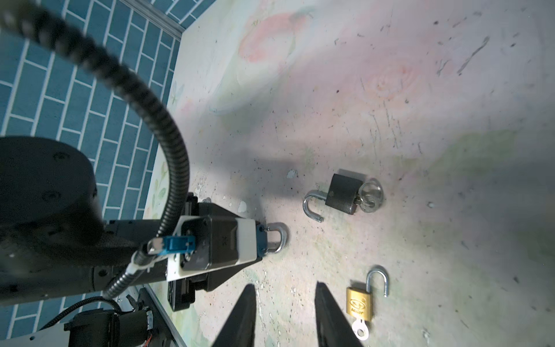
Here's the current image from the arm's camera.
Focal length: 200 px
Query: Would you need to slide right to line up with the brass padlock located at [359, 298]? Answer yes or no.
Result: Yes.
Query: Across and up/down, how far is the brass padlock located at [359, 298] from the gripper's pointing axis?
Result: Right by 68 millimetres / down by 72 millimetres.
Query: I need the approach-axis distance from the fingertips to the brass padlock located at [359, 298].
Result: 46 millimetres.
